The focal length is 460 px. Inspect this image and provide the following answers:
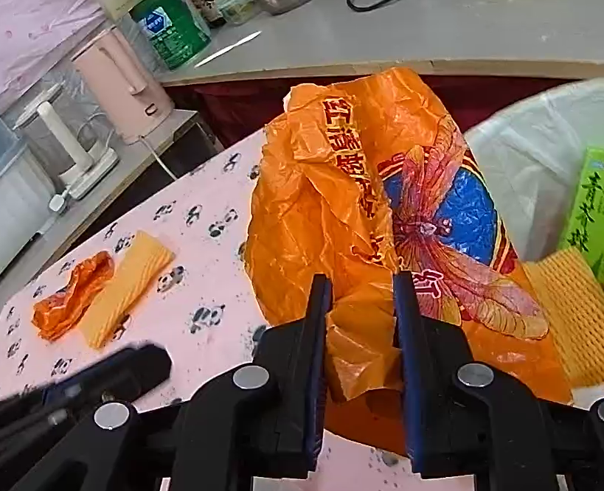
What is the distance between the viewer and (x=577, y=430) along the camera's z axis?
6.7 cm

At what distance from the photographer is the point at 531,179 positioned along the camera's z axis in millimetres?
338

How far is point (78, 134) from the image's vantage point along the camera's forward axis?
95.7cm

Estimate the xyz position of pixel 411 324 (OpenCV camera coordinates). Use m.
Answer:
(0.023, 0.017, 0.096)

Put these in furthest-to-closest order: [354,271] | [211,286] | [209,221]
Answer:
[209,221], [211,286], [354,271]

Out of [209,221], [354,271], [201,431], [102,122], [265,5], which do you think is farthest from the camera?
[102,122]

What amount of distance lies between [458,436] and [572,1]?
446 mm

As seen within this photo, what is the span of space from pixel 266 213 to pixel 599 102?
0.925 ft

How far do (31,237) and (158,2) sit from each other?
1.931ft

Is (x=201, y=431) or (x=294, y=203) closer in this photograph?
(x=201, y=431)

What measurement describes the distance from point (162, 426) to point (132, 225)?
1.769ft

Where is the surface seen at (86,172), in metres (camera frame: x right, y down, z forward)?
(-0.467, -0.139, 0.899)

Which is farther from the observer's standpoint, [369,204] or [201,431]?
[369,204]

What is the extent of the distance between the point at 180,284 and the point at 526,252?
317 mm

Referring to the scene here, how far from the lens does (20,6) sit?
85.3 cm

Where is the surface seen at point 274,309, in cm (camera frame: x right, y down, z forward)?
(-0.9, 2.0, 14.0)

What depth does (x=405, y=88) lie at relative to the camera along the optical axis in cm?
16.6

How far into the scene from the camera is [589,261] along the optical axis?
0.308 meters

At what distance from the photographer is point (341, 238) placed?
132 mm

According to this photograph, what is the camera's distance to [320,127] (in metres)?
0.154

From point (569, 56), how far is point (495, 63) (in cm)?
7.0

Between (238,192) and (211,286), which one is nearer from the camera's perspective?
(211,286)

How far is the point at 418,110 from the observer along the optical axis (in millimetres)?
162
